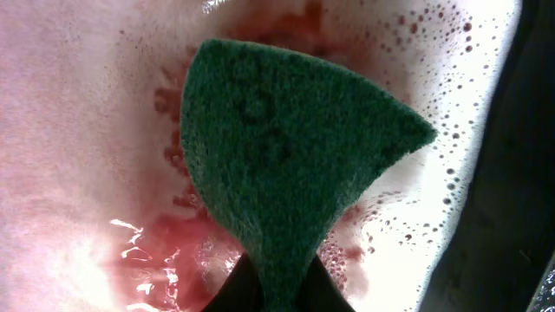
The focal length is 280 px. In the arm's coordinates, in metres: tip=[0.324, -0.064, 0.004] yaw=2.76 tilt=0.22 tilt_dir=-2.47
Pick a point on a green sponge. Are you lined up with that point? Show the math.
Green sponge: at (296, 131)
Going straight down, the gripper lands at: (275, 247)
Gap right in the image ≈ 0.002 m
Gap up in the image ≈ 0.046 m
Image right, in the arm's axes = (cos(yaw), sin(yaw)) = (cos(2.76), sin(2.76)) = (-0.928, 0.372)
Image up, in the arm's axes = (-sin(yaw), cos(yaw)) = (-0.372, -0.928)
Move = gap right · image right + gap up · image up = 0.002 · (-0.928, 0.372) + 0.046 · (-0.372, -0.928) = (-0.019, -0.042) m
New position = tip + move = (0.324, -0.064) + (-0.019, -0.042) = (0.305, -0.106) m
Distance to move = √((-0.019)² + (-0.042)²) = 0.046 m
Lined up (within 0.02 m)? 0.046 ≥ 0.02, so no
